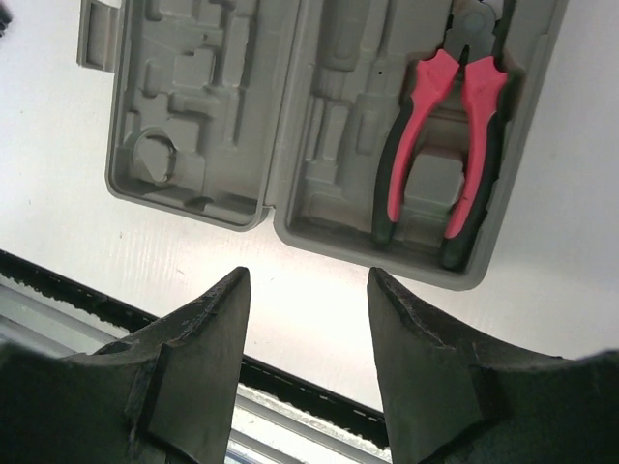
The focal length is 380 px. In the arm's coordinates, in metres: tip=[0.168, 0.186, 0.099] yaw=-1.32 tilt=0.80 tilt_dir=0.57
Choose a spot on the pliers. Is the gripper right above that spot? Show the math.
Pliers: at (474, 43)
Where the gripper would land: (346, 243)
Offset right in the image: about 0.063 m
Offset up in the image: about 0.104 m
Image right, in the arm's axes = (cos(yaw), sin(yaw)) = (cos(-1.32), sin(-1.32)) = (0.248, -0.969)
Image up, in the arm's axes = (-sin(yaw), cos(yaw)) = (0.969, 0.248)
Move = offset right * image right + offset up * image up = 0.063 * (0.248, -0.969) + 0.104 * (0.969, 0.248) = (0.116, -0.035) m
Goal = tip + move = (0.168, 0.186) + (0.116, -0.035) = (0.284, 0.151) m
Distance to move = sqrt(0.116^2 + (-0.035)^2) = 0.121 m
Lined up (within 0.02 m)? 0.121 >= 0.02, so no
